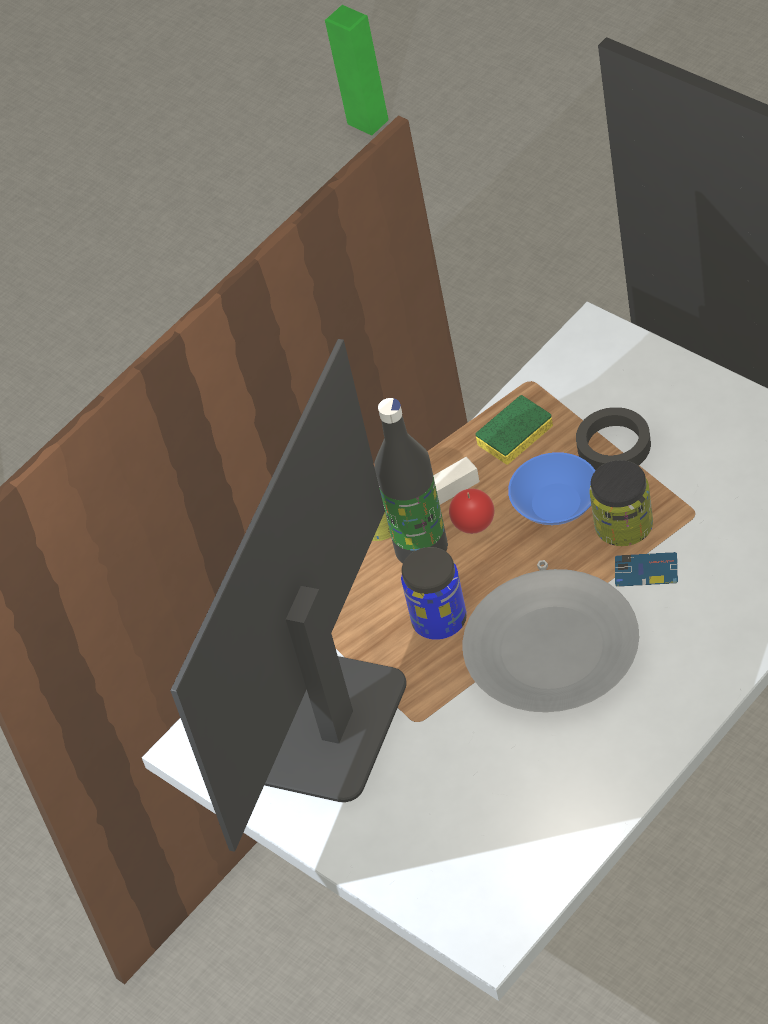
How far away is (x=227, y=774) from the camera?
3.290 meters

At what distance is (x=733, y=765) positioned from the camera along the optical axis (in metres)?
4.596

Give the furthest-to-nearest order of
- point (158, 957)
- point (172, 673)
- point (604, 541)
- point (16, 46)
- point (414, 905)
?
point (16, 46), point (158, 957), point (172, 673), point (604, 541), point (414, 905)

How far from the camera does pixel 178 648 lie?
164.88 inches

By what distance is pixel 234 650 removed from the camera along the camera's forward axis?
324.2 cm

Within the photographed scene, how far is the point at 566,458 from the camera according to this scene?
380.6 centimetres

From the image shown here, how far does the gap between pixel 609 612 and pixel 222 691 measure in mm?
658

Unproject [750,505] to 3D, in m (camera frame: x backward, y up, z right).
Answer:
(-3.743, 0.009, 0.512)

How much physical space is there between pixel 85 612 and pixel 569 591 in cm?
74.8

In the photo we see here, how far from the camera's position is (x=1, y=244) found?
5.708 m

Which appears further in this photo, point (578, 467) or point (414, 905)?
point (578, 467)

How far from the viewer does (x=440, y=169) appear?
564.8 cm

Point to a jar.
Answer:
(621, 503)

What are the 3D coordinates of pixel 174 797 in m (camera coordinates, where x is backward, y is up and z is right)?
(-4.370, -0.466, -0.342)

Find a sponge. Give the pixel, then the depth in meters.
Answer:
[514, 429], 3.863 meters

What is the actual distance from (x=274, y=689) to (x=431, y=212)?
2.349 metres

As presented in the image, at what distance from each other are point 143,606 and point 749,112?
117.9cm

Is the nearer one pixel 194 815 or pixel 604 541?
pixel 604 541

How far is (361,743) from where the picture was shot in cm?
357.5
